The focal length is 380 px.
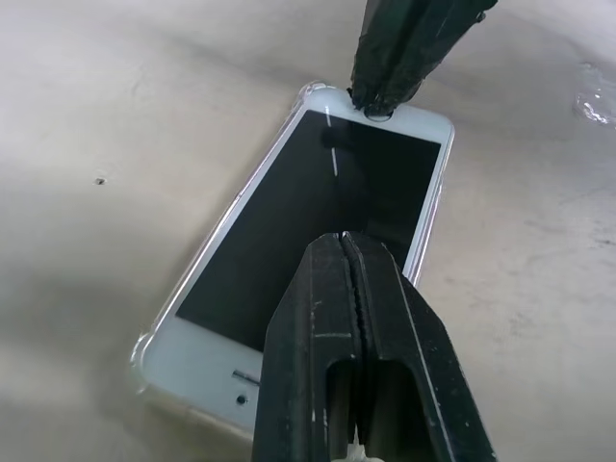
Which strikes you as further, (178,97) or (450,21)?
(178,97)

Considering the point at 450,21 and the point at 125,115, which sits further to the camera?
the point at 125,115

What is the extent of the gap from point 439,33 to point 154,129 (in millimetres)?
96

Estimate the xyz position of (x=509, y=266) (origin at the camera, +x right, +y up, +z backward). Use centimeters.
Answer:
(6.2, -1.0, -11.7)

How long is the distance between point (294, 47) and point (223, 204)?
85 millimetres

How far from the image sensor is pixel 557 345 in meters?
0.105

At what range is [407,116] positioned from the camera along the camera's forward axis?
141mm

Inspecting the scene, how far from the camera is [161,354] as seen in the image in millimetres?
93

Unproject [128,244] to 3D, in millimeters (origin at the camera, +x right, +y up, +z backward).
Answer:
(-52, -4, -109)

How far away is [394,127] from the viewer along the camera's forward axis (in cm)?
13.8

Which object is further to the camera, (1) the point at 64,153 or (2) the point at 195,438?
(1) the point at 64,153

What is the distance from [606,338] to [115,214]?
0.148 meters

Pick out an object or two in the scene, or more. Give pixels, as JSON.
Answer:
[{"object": "white smartphone", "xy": [308, 217]}, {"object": "clear plastic phone case", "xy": [144, 347]}]

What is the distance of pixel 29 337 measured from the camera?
0.093 m

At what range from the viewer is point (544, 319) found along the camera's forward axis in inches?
4.30

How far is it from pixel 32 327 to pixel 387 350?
9.0cm

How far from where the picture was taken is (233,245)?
0.364 ft

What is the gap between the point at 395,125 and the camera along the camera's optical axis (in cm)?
13.8
